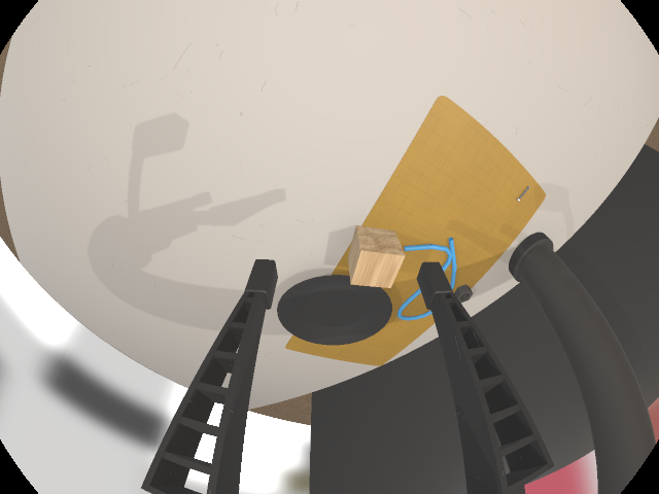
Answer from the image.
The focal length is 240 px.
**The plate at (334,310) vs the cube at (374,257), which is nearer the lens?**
The cube, I think.

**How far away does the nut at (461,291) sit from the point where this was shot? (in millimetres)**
About 318 mm.

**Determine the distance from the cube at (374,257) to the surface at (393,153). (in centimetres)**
~10.5 cm

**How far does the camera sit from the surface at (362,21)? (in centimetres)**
Maybe 13.7 cm.

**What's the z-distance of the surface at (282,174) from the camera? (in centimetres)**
The surface at (282,174) sits about 22.7 cm away.

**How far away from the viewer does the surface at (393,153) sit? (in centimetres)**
The camera is 21.4 cm from the surface at (393,153).

